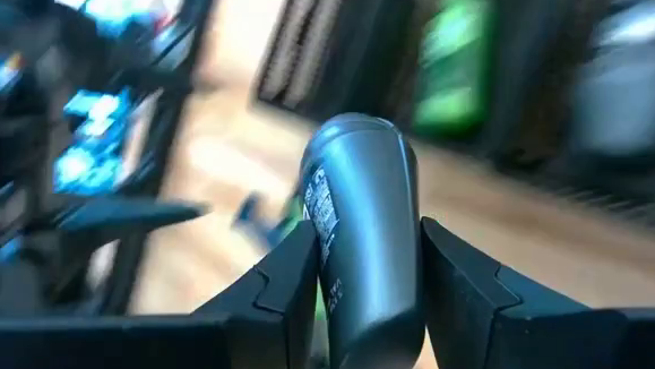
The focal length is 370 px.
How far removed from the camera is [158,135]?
542 mm

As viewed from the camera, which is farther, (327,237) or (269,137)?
(269,137)

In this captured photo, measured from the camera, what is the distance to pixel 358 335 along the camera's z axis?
0.078 metres

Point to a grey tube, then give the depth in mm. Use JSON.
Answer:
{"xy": [356, 203], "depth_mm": 91}

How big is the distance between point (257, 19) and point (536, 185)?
38.2 cm

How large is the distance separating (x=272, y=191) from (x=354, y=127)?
0.929ft

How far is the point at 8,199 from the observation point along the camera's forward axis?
185 millimetres

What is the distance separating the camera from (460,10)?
0.707 ft

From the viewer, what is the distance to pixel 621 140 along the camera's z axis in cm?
15.7

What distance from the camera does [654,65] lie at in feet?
0.493

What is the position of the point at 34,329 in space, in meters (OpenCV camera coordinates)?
(-0.027, 0.013, 0.034)

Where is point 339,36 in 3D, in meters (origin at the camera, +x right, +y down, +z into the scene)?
(0.012, -0.139, 0.345)

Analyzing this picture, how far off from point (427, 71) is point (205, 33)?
41.1cm

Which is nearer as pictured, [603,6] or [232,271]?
[603,6]

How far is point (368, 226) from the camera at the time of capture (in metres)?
0.088

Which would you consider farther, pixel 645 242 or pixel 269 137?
pixel 269 137

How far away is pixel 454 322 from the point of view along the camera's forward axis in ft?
0.250

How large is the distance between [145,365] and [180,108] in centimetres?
56.5
